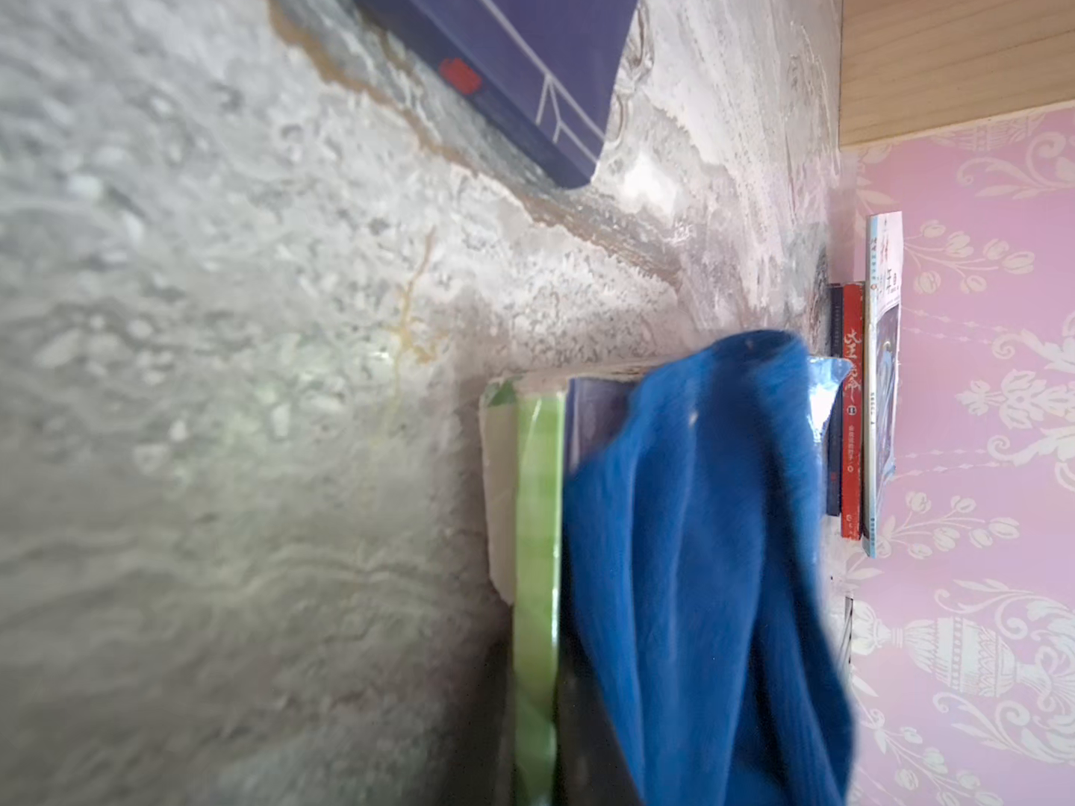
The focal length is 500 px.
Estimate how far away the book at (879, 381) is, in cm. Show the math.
Physical span ≈ 27.5 cm
Endpoints: (872, 555), (886, 213)
Apparent span = √((886 - 872)² + (555 - 213)²) = 342 px
Distance from the camera = focal length × physical span / apparent span = 500 × 27.5 / 342 = 40.2 cm
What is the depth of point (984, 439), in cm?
54.2
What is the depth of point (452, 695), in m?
0.089
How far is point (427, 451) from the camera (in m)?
0.083
